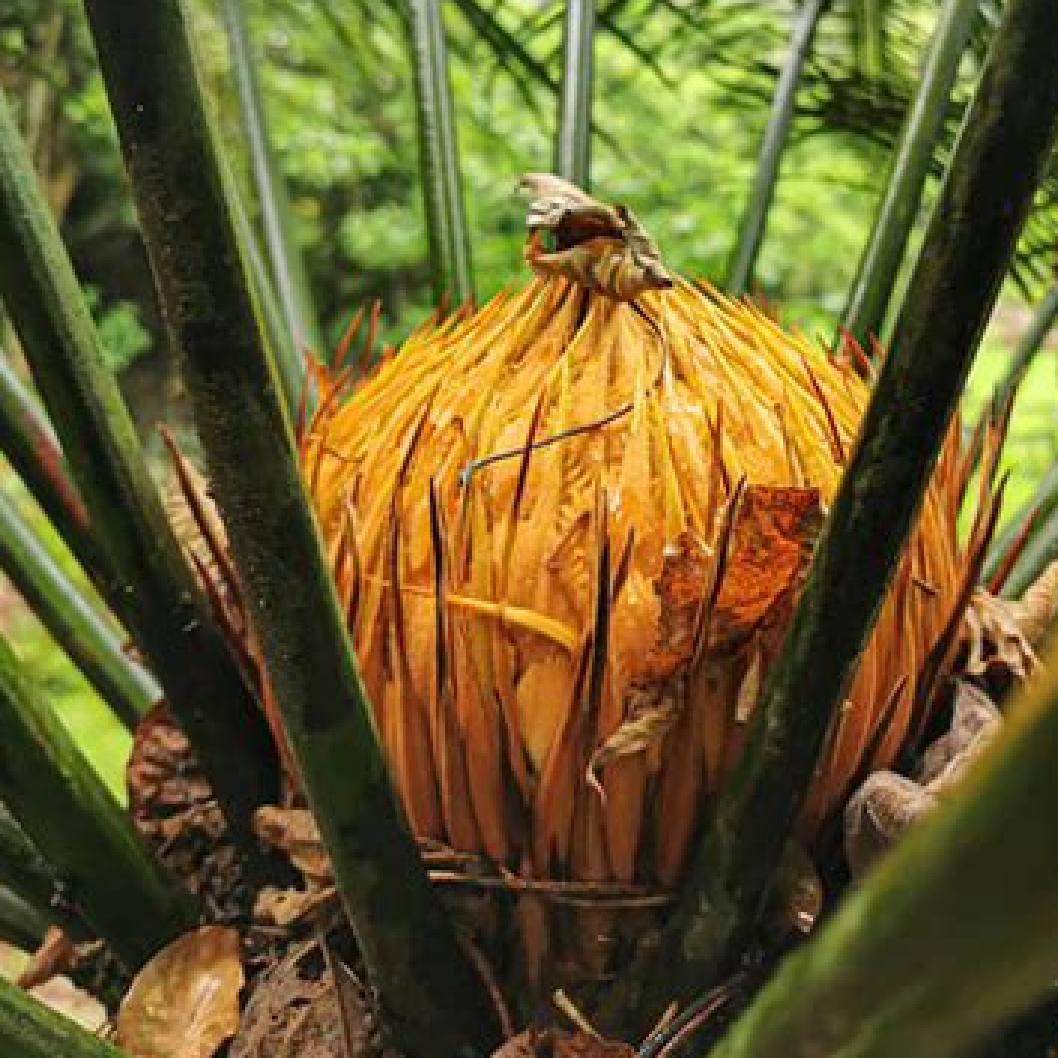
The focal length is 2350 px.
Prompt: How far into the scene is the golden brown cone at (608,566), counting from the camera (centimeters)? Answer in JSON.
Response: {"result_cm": 77.8}

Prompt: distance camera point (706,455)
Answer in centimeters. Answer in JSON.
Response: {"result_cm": 81.4}

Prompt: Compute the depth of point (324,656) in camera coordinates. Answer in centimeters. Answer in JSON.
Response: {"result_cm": 69.7}

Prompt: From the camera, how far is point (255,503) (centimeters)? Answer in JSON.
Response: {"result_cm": 67.6}

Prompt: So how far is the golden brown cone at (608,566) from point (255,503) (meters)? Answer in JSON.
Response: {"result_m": 0.146}

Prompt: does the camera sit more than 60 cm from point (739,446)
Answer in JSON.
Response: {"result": true}

